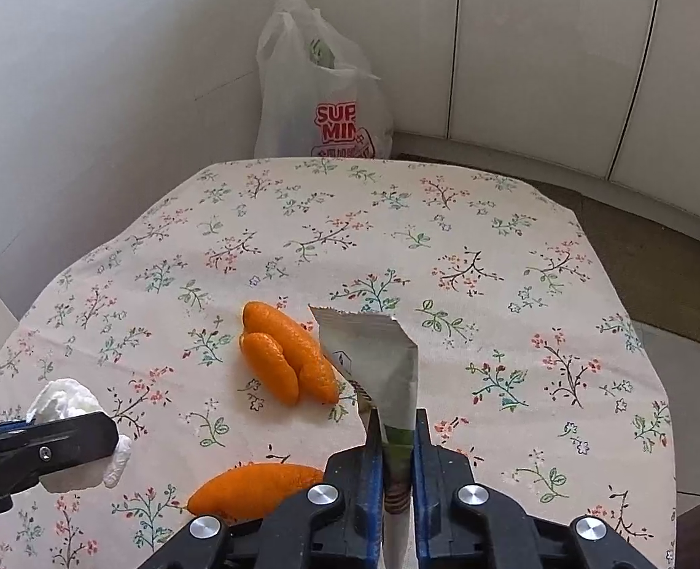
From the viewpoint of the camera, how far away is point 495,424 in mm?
199

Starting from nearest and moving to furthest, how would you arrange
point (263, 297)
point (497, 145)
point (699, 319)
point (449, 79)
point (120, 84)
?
point (263, 297)
point (120, 84)
point (699, 319)
point (449, 79)
point (497, 145)

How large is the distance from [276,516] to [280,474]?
4.16 inches

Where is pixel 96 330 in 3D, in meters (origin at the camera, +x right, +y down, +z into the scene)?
(-0.232, 0.033, 0.285)

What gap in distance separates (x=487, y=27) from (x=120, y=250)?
77.5 centimetres

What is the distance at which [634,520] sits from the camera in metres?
0.139

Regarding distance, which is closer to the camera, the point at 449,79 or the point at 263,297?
the point at 263,297

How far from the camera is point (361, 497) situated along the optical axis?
74 millimetres

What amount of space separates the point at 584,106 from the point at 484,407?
76.9 centimetres

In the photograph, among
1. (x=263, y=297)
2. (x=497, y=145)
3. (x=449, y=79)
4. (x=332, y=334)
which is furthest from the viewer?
(x=497, y=145)

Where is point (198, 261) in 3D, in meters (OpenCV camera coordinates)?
(-0.140, -0.024, 0.331)

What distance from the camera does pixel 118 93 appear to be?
47.5 cm

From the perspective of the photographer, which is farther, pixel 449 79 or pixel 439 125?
pixel 439 125

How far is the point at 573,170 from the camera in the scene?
2.517 feet

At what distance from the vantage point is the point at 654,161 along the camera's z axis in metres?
0.628

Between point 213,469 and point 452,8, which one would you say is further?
point 452,8

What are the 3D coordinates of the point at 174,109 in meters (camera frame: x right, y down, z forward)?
(-0.332, -0.329, 0.595)

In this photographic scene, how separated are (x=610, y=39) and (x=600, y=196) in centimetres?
40.6

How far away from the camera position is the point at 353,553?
0.197 feet

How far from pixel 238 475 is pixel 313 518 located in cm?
11.9

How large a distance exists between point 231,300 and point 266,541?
24.6 centimetres

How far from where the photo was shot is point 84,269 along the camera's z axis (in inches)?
14.02

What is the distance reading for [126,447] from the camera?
0.130 meters
